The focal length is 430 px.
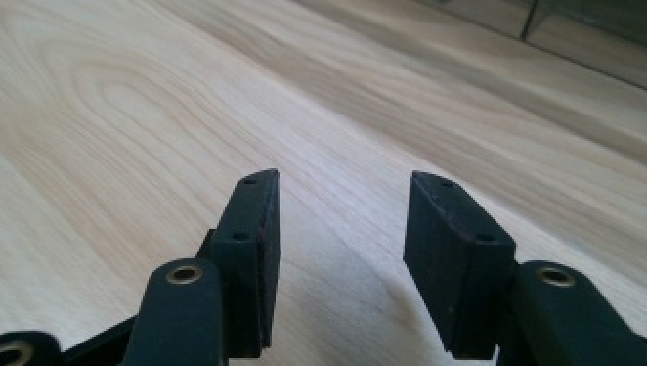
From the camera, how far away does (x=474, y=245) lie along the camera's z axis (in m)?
0.071

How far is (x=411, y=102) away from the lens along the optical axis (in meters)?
0.159

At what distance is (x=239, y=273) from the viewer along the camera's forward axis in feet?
0.234

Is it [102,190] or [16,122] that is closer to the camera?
[102,190]

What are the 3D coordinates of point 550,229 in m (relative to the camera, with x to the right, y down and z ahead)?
(0.066, 0.014, 0.125)

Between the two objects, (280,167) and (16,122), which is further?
(16,122)

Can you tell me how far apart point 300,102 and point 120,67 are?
3.27 inches

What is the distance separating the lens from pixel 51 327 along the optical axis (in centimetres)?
11.3

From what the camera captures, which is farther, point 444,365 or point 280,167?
point 280,167

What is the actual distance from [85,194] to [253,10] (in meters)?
0.114

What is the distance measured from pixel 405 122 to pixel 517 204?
0.047m

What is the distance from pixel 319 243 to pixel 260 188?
4.0 centimetres

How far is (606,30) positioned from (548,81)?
0.141 ft

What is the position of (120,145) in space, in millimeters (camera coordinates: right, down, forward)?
(-74, -14, 153)

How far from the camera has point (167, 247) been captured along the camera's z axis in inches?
5.00

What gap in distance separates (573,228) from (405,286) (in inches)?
2.10

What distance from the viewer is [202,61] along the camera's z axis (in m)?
0.180

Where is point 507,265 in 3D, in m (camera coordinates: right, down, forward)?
(0.031, 0.014, 0.072)

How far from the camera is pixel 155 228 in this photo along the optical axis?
131 millimetres

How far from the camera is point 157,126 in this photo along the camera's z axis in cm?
15.8

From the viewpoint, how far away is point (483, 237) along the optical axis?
0.074m

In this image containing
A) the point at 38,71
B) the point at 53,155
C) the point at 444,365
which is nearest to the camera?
the point at 444,365

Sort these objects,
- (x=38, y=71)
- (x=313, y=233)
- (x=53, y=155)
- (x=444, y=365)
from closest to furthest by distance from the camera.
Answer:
(x=444, y=365) → (x=313, y=233) → (x=53, y=155) → (x=38, y=71)
